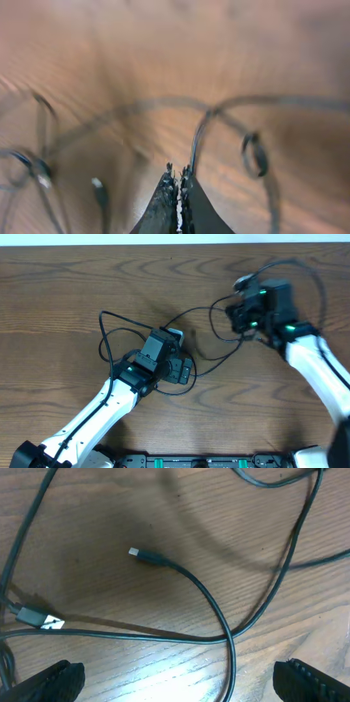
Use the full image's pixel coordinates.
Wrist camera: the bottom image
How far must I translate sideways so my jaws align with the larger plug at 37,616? About 10.5cm to the left.
